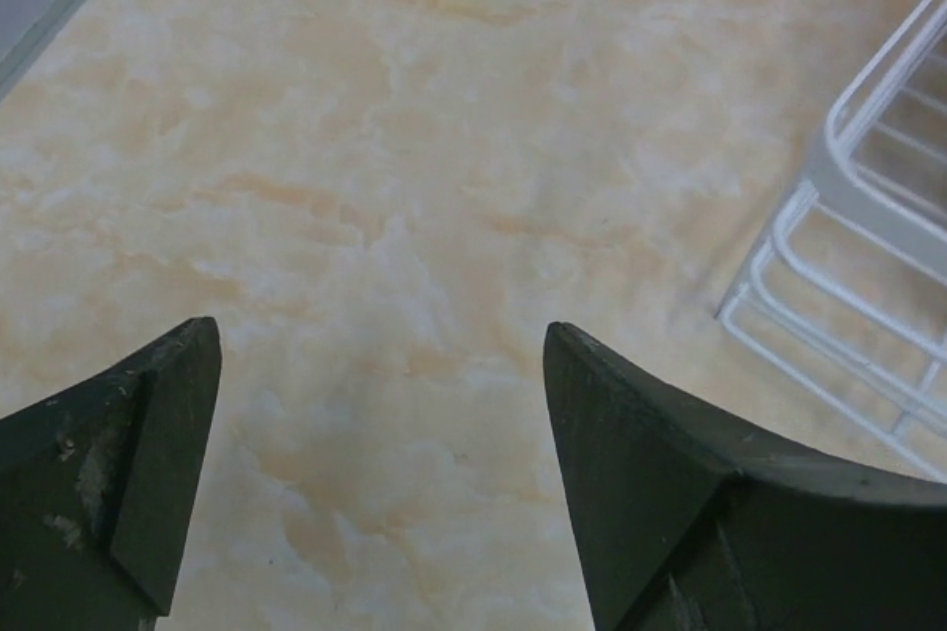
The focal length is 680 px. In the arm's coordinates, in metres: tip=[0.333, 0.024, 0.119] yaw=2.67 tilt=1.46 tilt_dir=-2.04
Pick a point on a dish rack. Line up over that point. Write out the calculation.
Dish rack: pixel (895, 216)
Spot straight below the gripper: (367, 472)
Error right in the image ≈ 0.118 m
Error up in the image ≈ 0.026 m
Image right, in the arm's axes = (cos(yaw), sin(yaw)) = (cos(2.67), sin(2.67)) = (-0.891, 0.454)
Image up, in the arm's axes = (-sin(yaw), cos(yaw)) = (-0.454, -0.891)
Move = error right × image right + error up × image up = 0.118 × (-0.891, 0.454) + 0.026 × (-0.454, -0.891) = (-0.117, 0.030) m
Target = tip + move = (0.333, 0.024) + (-0.117, 0.030) = (0.216, 0.054) m
Length of the move = √((-0.117)² + 0.030²) = 0.121 m
Already lined up (within 0.02 m)? 0.121 ≥ 0.02, so no
